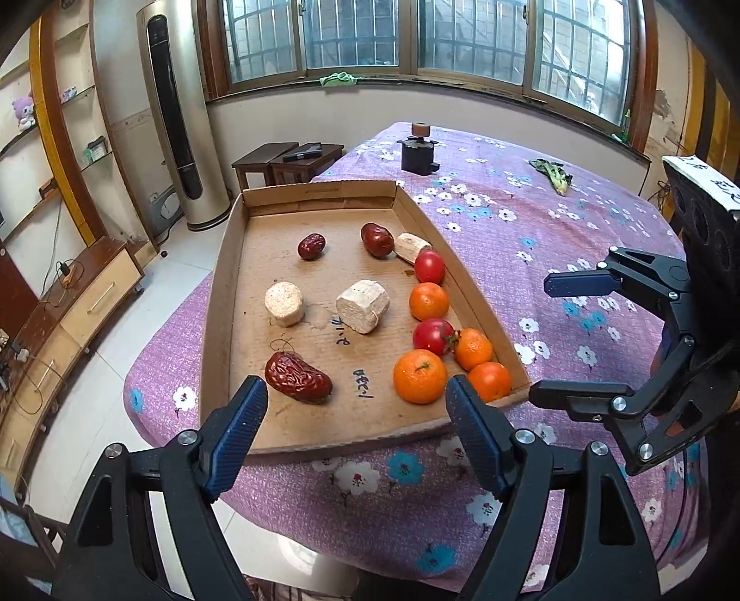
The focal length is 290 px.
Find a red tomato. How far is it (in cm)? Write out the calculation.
Pixel: (433, 334)
Edges: (415, 329), (454, 341)
Size in pixels = √((454 - 415)² + (341 - 329)²) = 41 px
Physical size ≈ 2.9 cm
Distance = focal length · physical size / size in pixels = 290 · 2.9 / 41 = 20.5 cm
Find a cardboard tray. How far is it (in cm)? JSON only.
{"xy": [266, 228], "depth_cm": 32.1}
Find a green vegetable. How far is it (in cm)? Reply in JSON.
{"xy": [561, 180], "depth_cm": 44.0}
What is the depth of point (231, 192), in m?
1.99
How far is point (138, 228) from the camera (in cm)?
150.0
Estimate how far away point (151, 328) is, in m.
1.21
